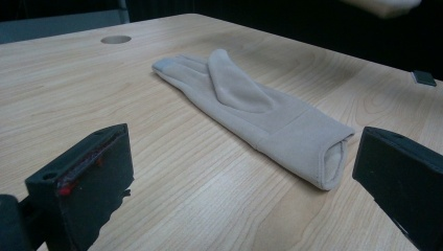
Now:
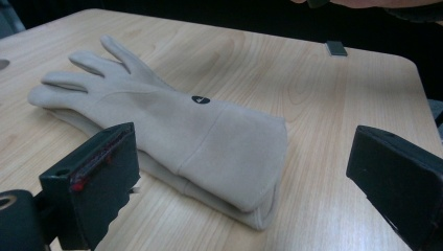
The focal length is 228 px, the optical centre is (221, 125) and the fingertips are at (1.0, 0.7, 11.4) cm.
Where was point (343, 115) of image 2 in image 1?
[421, 132]
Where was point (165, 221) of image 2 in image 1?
[237, 164]
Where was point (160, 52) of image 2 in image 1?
[247, 51]
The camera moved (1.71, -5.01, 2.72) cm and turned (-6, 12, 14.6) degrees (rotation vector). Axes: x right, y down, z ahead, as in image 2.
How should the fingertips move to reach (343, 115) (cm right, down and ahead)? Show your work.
Same point in image 1: (421, 132)
Lens distortion: small
With the camera's turn undone = (421, 132) rotated by (6, -12, -14.6) degrees = (344, 70)
Shift in y = 70 − 115 = -45 px
Pixels from centre = 70 − 125 = -55 px
Depth = (focal length × move down − pixels from centre × move ahead) ÷ shift = (228 × (-5.01) − (-55) × 2.72) ÷ (-45) = (-1142.28 − (-149.6)) ÷ (-45) = -992.68 ÷ (-45) = 22.1 cm
Right of the camera = (x − centre x) × depth ÷ focal length = (343 − 221) × 22.1 ÷ 228 = 11.8 cm
Down from the camera = (y − centre y) × depth ÷ focal length = (115 − 125) × 22.1 ÷ 228 = -1.0 cm
Offset = (right, down, depth) − fingertips = (11.8, -1.0, 22.1) − (1.0, 0.7, 11.4) = (10.8, -1.7, 10.7) cm
Is that point where the fingertips would close? no
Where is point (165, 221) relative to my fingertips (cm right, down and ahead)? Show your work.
Same point in image 1: (237, 164)
Lens distortion: small
With the camera's turn undone = (237, 164) rotated by (6, -12, -14.6) degrees = (196, 141)
Shift in y = 141 − 221 = -80 px
Pixels from centre = 141 − 125 = 16 px
Depth = (focal length × move down − pixels from centre × move ahead) ÷ shift = (228 × (-5.01) − 16 × 2.72) ÷ (-80) = (-1142.28 − 43.52) ÷ (-80) = -1185.8 ÷ (-80) = 14.8 cm
Right of the camera = (x − centre x) × depth ÷ focal length = (165 − 221) × 14.8 ÷ 228 = -3.6 cm
Down from the camera = (y − centre y) × depth ÷ focal length = (221 − 125) × 14.8 ÷ 228 = 6.2 cm
Offset = (right, down, depth) − fingertips = (-3.6, 6.2, 14.8) − (1.0, 0.7, 11.4) = (-4.6, 5.5, 3.4) cm
Is that point where the fingertips would close? no
